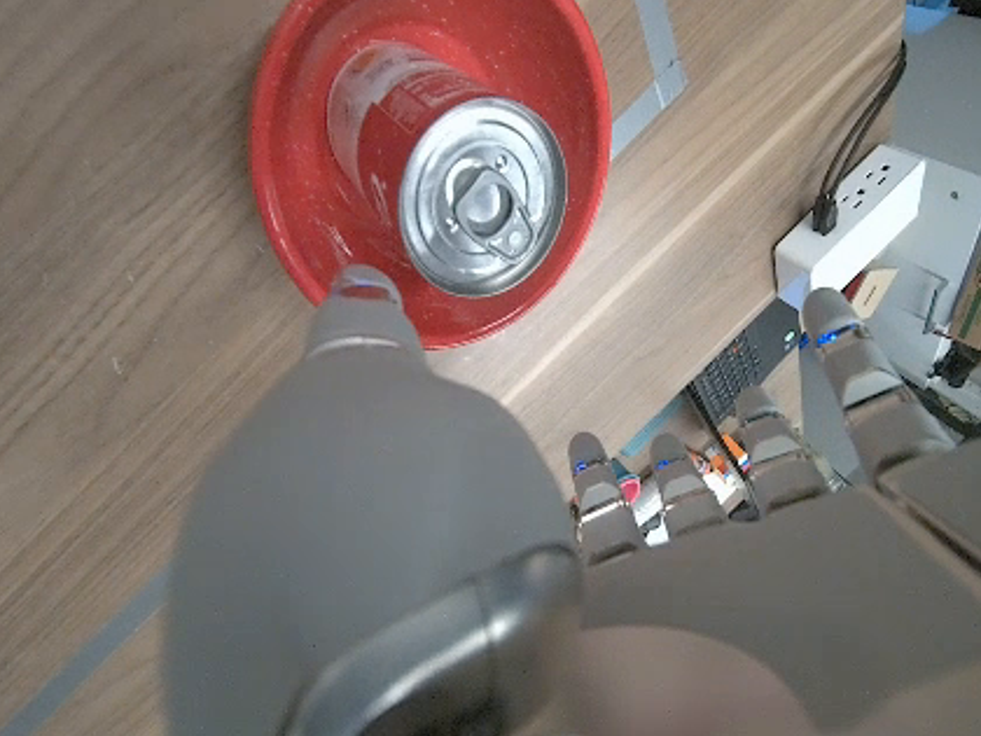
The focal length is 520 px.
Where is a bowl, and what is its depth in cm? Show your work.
Location: (557, 64)
Endpoints: (251, 149), (608, 149)
Size in the image = 608 − 251 = 357 px
True size ≈ 15.6 cm
Distance = focal length × true size ÷ size in the image = 520 × 15.6 ÷ 357 = 22.7 cm
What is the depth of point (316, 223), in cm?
23.7
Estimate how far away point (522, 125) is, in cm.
17.7
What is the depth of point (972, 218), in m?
1.33
